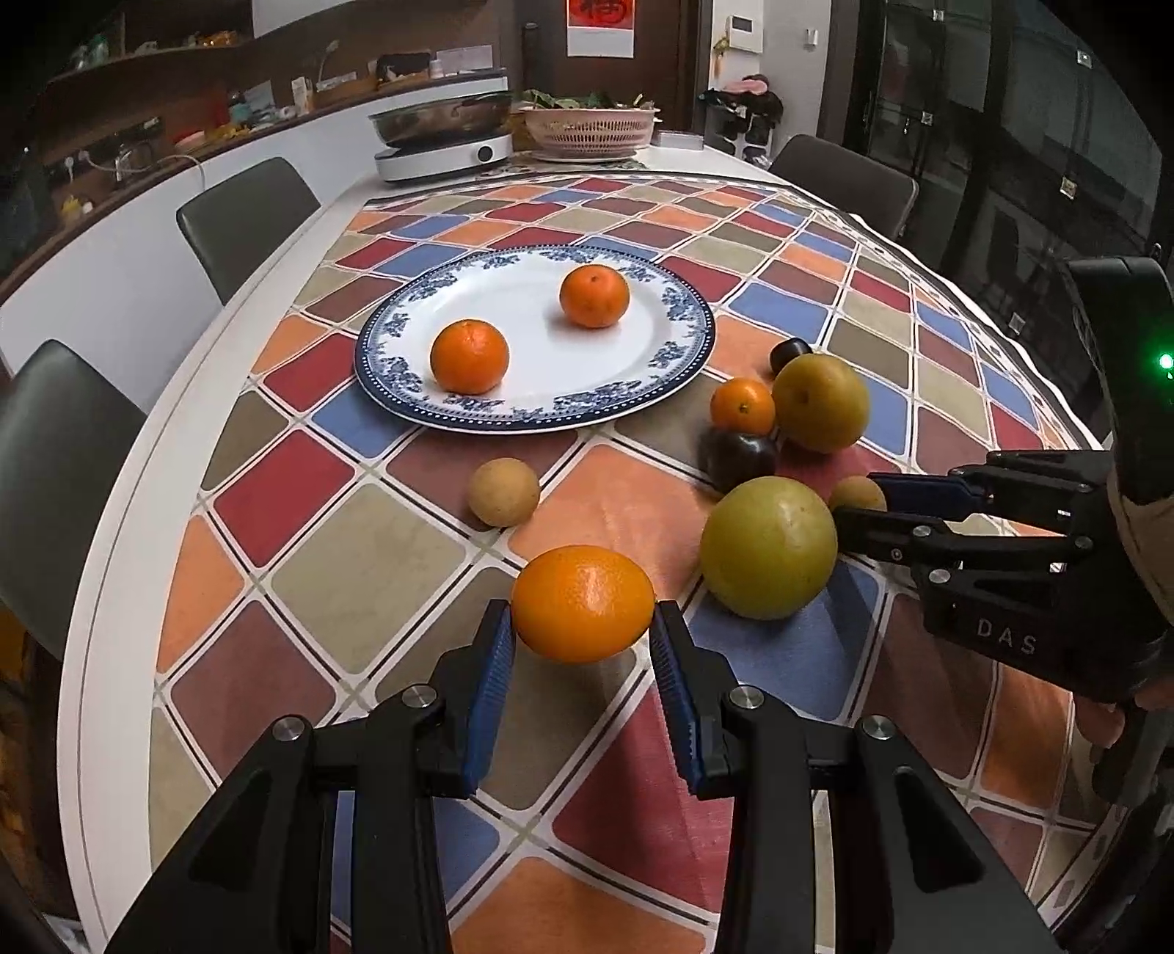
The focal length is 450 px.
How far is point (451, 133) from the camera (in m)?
0.525
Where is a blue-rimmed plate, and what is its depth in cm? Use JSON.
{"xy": [683, 309], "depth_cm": 25.9}
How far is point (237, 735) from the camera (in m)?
0.117
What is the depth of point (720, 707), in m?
0.073
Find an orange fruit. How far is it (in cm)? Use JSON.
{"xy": [582, 602], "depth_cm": 10.2}
